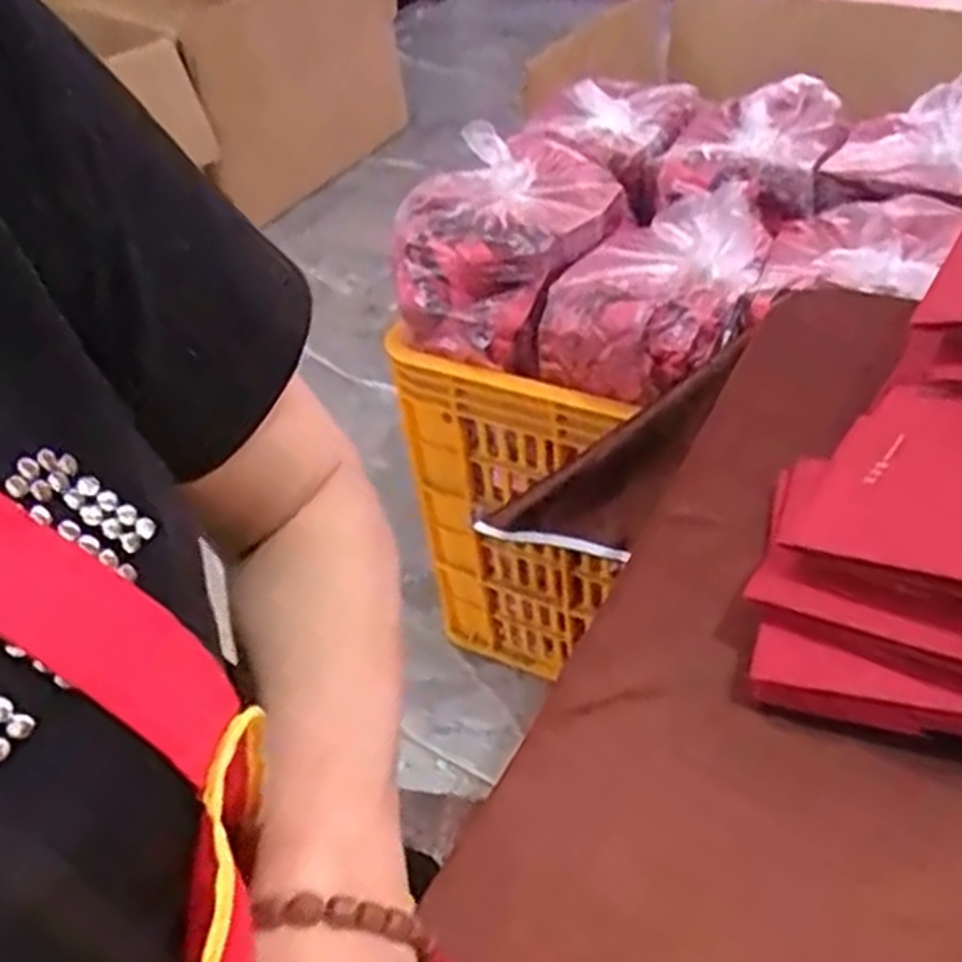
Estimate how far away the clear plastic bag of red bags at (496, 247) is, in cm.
84.3
